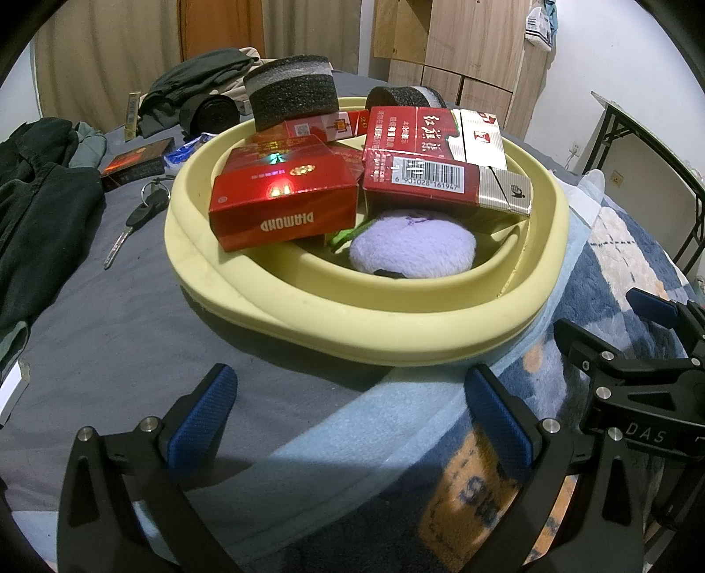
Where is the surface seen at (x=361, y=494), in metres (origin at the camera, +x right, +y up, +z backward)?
(0.004, -0.067, -0.070)

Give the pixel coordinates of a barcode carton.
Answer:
(445,185)

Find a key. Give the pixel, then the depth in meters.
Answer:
(136, 220), 0.156 meters

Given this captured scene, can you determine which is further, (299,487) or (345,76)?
(345,76)

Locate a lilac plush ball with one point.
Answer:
(414,246)

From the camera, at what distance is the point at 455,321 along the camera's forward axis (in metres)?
0.07

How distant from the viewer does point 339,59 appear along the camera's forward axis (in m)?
1.41

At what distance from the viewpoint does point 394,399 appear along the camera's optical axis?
0.09 m

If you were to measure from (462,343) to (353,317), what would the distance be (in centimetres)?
3.3

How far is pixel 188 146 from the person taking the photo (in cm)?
21.2

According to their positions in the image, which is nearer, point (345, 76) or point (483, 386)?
point (483, 386)

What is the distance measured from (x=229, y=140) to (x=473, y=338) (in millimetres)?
197

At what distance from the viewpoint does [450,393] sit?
0.300ft

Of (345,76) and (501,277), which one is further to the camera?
(345,76)

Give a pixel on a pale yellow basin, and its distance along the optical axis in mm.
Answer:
(440, 326), 74 mm

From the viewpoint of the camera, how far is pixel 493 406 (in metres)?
0.08

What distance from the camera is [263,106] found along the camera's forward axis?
5.57 inches

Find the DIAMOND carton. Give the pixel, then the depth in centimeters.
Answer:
[282,206], 8.3 centimeters

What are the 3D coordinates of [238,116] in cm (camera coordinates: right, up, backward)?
(-13.6, 21.2, -26.2)

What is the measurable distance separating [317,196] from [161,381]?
10.6cm

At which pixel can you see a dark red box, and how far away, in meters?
(131, 165), 0.191 meters

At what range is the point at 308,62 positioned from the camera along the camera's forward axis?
0.13 m

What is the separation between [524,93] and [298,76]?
1772mm
